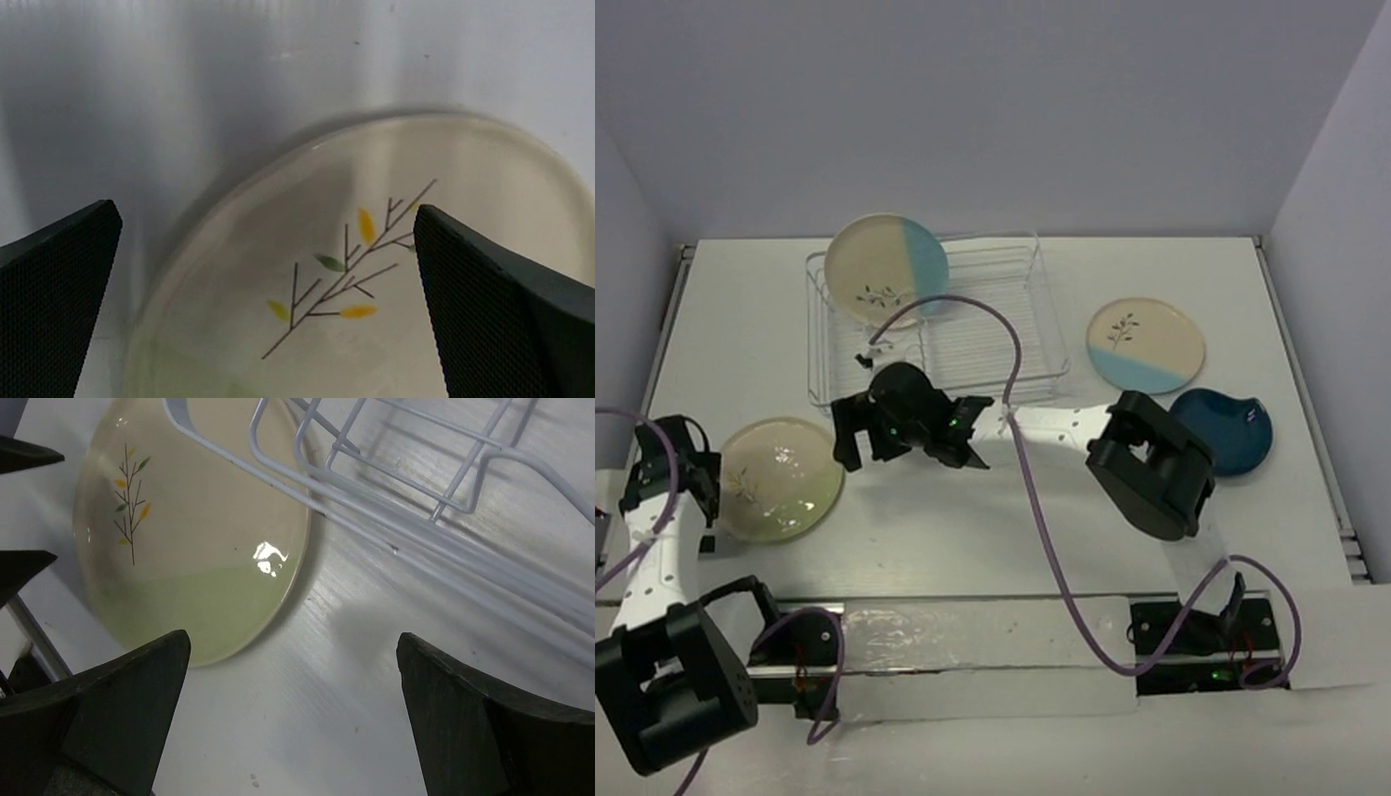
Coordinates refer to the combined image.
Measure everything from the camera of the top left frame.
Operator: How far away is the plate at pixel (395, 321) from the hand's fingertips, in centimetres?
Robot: Around 9.7 centimetres
